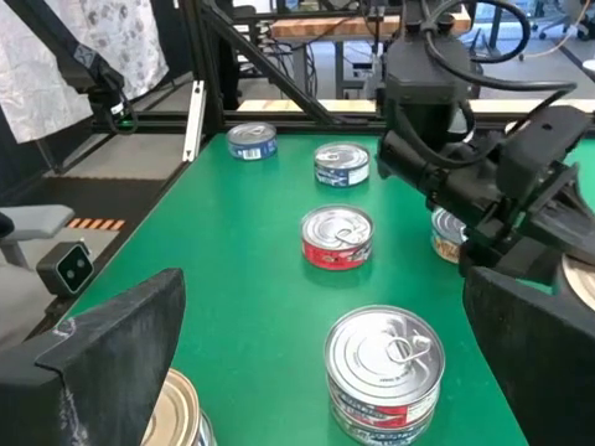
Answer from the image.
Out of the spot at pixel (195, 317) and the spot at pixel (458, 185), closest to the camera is the spot at pixel (458, 185).
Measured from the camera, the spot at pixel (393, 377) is 28.1 centimetres away.
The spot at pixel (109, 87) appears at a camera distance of 81.9 centimetres.
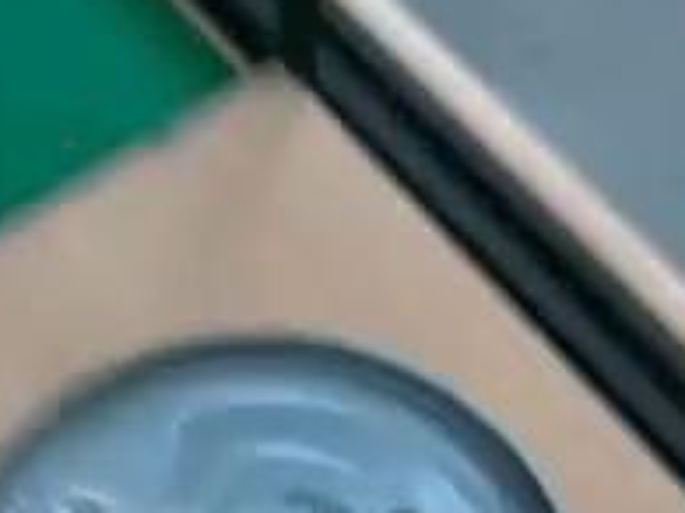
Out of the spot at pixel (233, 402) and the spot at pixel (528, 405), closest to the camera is the spot at pixel (233, 402).
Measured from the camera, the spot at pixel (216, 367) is 13.8 centimetres away.
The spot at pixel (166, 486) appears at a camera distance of 13.3 centimetres.
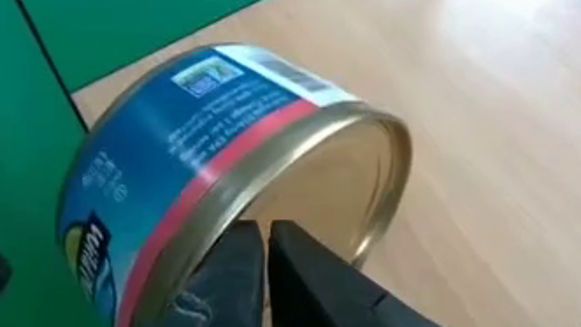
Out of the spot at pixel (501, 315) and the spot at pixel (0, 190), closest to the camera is the spot at pixel (501, 315).
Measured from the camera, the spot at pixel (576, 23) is 23.0 centimetres away.
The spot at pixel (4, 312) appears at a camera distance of 22.0 centimetres.
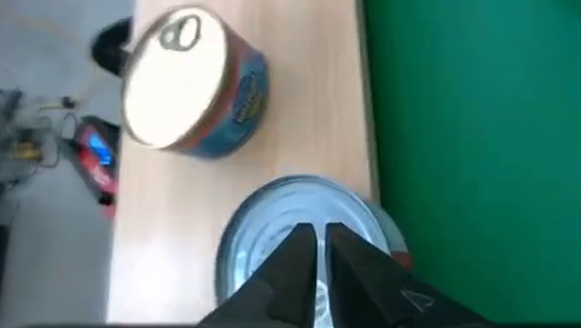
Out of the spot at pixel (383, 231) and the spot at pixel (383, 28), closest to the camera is the spot at pixel (383, 231).
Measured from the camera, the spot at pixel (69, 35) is 227.2 centimetres away.
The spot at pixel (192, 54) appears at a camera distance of 21.9 centimetres.
